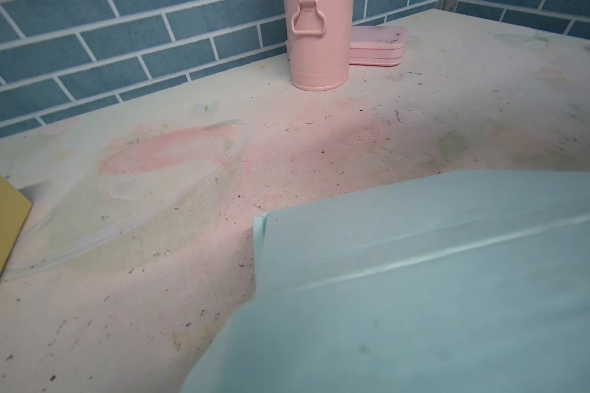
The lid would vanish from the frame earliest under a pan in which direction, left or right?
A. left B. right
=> A. left
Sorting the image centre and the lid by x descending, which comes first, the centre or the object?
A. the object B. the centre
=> A. the object
